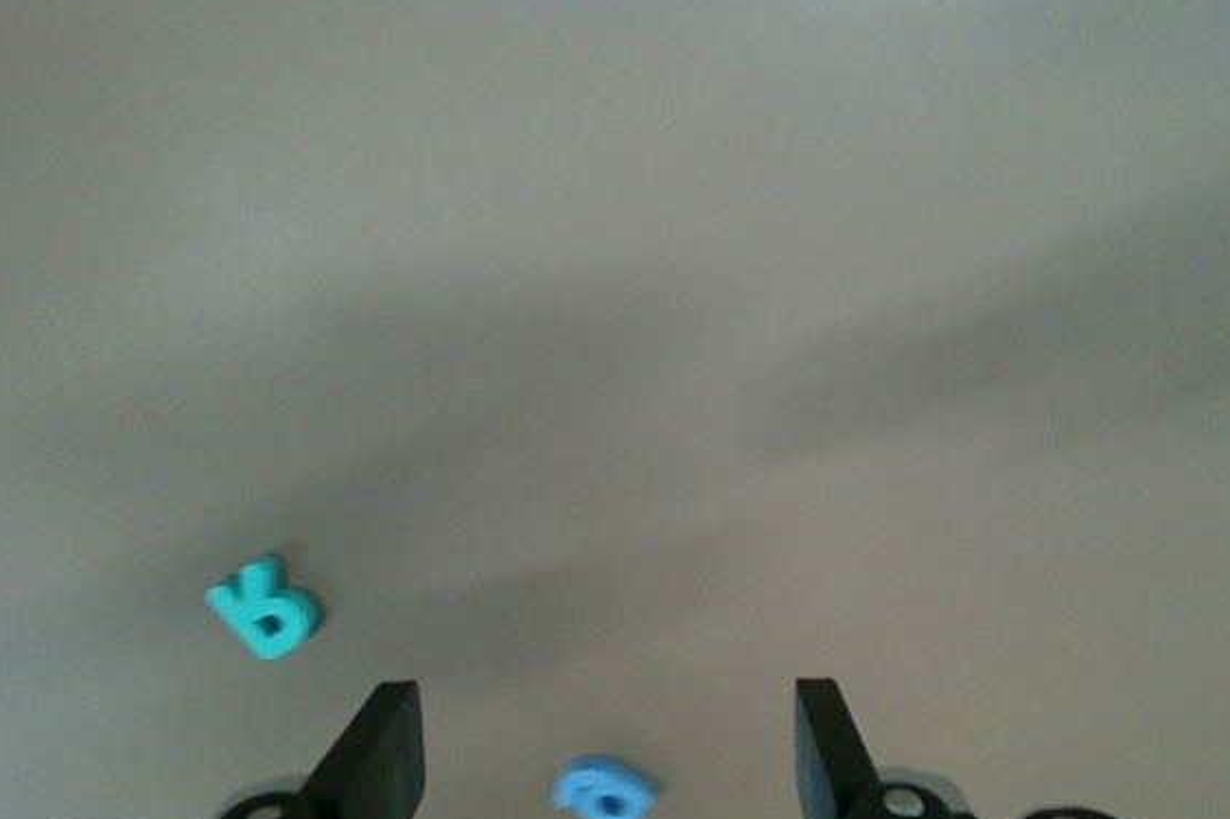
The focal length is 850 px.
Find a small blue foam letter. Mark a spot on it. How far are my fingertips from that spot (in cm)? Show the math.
Where the fingertips would meet: pixel (608, 708), depth: about 16.4 cm
Small blue foam letter: pixel (272, 616), depth: about 31.0 cm
Ahead = object depth - fingertip depth = 31.0 - 16.4 = 14.6 cm
Right of the fingertips: about -13.3 cm
Down from the fingertips: about 2.0 cm
Total distance = sqrt(ahead^2 + right^2 + down^2) = sqrt(14.6^2 + (-13.3)^2 + 2.0^2) = 19.9 cm
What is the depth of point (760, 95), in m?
0.250
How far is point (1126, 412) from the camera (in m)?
0.274
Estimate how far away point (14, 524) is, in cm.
30.4
